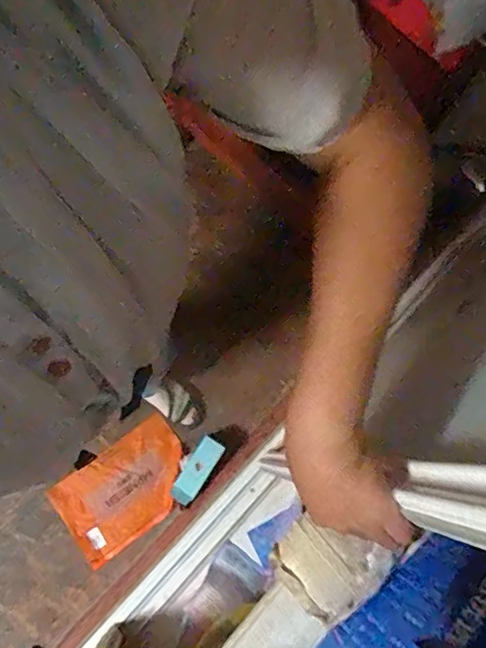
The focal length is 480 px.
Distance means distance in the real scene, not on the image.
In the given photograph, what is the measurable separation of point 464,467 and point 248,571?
34.90 inches

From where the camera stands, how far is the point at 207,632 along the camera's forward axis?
3.006ft

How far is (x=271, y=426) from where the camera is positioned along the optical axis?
1282 millimetres

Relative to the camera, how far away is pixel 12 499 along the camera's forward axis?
4.102 ft

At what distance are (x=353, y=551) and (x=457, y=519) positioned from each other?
0.365m

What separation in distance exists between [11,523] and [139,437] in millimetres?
386

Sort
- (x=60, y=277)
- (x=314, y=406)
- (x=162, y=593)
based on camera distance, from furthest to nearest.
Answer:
1. (x=162, y=593)
2. (x=314, y=406)
3. (x=60, y=277)

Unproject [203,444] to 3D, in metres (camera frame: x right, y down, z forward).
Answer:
(-0.100, 0.307, 1.227)

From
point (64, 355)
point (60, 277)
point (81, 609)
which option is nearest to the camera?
point (60, 277)

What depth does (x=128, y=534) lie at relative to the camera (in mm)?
1216

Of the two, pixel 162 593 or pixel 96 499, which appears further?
pixel 96 499

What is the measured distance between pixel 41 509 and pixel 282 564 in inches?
34.47

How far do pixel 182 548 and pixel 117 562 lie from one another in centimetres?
23.8

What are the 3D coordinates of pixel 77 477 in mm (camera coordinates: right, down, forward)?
(-429, 397, 1255)

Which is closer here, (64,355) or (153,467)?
(64,355)

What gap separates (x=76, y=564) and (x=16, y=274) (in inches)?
47.93

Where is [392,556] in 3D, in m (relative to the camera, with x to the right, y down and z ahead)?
(0.181, 0.281, 0.585)

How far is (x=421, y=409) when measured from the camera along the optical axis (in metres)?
0.419

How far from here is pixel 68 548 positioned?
1.226 meters

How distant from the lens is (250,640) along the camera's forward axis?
0.634 meters

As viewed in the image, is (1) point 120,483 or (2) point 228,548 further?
(1) point 120,483

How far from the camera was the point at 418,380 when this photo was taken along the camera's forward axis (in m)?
0.413

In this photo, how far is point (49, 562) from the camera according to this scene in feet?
3.996
